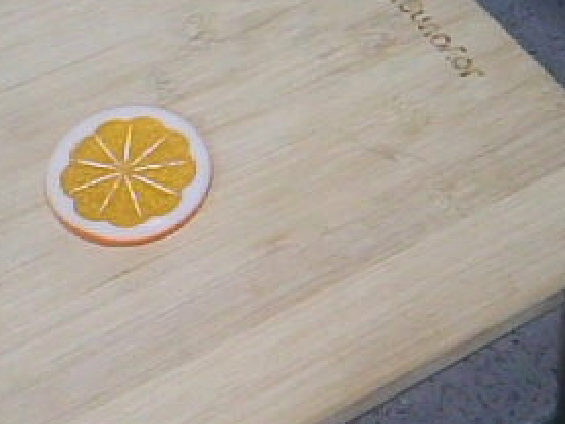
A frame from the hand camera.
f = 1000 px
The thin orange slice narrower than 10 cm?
yes
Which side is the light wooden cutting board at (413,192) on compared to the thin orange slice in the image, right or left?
right
